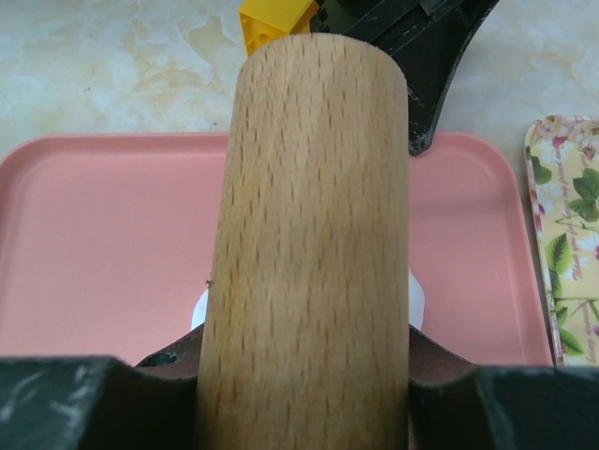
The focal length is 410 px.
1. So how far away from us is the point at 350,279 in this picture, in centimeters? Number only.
7.0
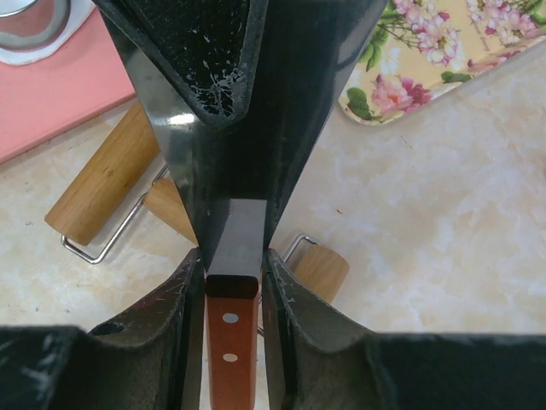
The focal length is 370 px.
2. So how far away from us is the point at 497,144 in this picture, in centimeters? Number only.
30.1
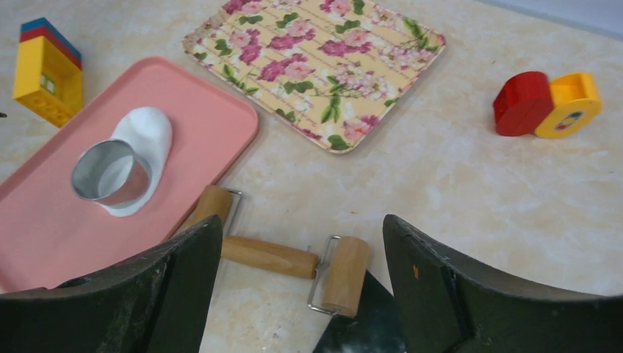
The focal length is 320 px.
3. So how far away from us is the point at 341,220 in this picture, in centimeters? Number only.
31.9
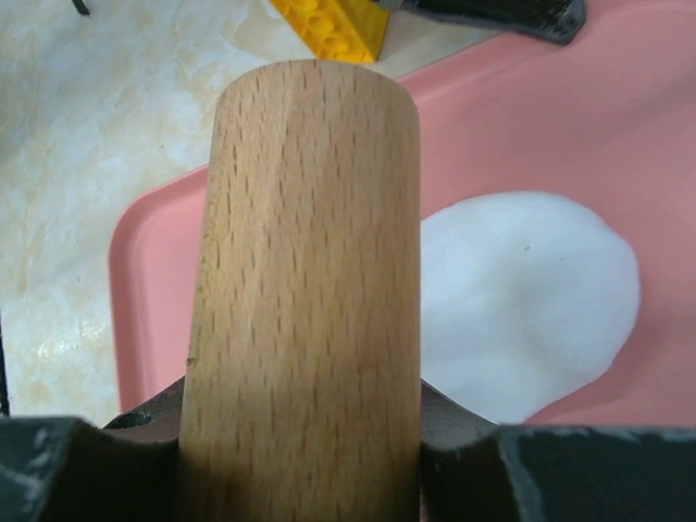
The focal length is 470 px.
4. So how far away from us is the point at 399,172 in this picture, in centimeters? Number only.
7.5
